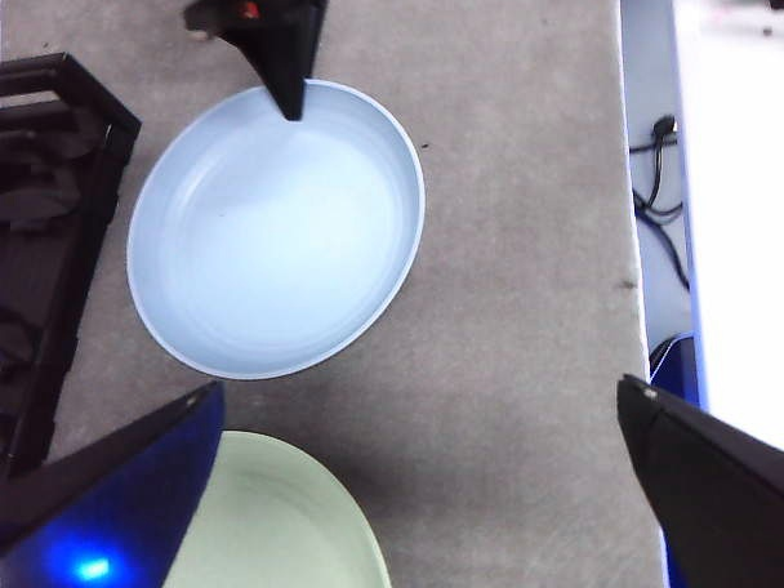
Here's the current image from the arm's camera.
**Question:** From the wrist camera view, is the rack at [38, 226] on the gripper's left side? Reply YES or NO.
**Answer:** YES.

**Question:** How much should the claw move across and up or down to aim at the green plate at [277, 517]? Tell me briefly.
**Answer:** Move the gripper 7.8 cm left and 16.1 cm down.

**Question:** how far r the fingers from the blue plate at [272, 226]
Tell me briefly.
**Answer:** The fingertips are 28.8 cm from the blue plate at [272, 226].

**Question:** How far does the hand have to reach forward to get level with the green plate at [277, 517]? Tell me briefly.
**Answer:** About 13.9 cm.

